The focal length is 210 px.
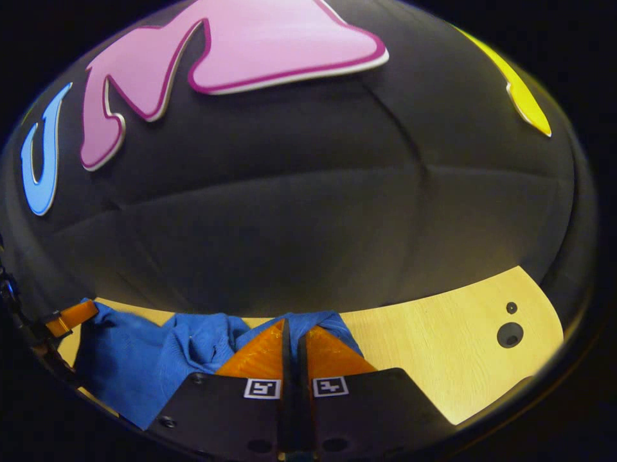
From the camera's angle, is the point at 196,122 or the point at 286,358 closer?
the point at 286,358

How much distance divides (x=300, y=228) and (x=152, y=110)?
178mm

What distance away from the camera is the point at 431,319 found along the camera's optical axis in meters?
0.221

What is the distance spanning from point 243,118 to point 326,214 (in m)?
0.107

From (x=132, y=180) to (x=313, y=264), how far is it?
0.209 metres

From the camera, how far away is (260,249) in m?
0.192

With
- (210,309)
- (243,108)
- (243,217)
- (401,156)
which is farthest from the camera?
(210,309)

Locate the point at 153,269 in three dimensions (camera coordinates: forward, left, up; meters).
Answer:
(0.213, 0.204, -0.057)

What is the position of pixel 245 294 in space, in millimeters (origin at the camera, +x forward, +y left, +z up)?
(237, 78, -90)

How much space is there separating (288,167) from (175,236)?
0.464 feet

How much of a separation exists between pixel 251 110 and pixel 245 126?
0.015m

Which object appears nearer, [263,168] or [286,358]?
[286,358]

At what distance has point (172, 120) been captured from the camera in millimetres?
112

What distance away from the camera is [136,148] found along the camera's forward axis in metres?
0.120

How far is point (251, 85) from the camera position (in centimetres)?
10.1

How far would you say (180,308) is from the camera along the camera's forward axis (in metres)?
0.278

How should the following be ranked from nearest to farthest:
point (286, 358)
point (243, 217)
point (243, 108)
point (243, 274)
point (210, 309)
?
point (286, 358), point (243, 108), point (243, 217), point (243, 274), point (210, 309)

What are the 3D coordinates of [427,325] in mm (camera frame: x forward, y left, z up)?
(213, -162, -140)

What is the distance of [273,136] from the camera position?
0.422 ft

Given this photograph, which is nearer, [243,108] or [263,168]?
[243,108]

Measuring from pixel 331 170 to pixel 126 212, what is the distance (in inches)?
8.54

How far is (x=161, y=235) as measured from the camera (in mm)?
179

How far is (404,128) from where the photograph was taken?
0.401 feet
